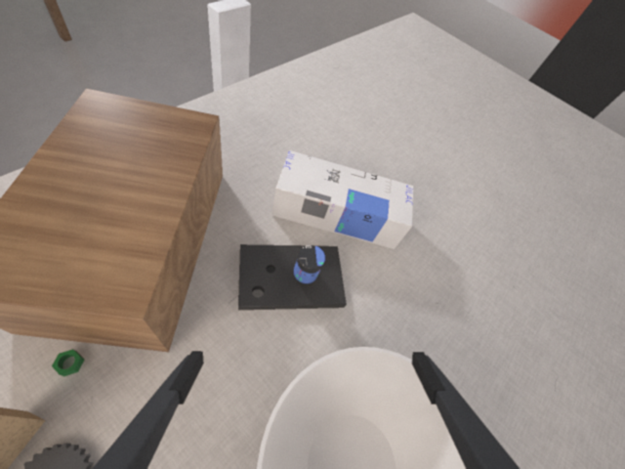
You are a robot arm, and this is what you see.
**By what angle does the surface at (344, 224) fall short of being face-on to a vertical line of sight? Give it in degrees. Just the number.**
90

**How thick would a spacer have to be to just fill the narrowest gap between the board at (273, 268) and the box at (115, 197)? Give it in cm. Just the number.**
4

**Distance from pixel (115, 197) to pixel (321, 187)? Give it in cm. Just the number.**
18

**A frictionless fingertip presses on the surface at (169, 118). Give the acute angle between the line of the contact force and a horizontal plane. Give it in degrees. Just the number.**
90

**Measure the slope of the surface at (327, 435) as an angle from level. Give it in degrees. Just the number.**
0

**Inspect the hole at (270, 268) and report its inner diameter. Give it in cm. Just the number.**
1

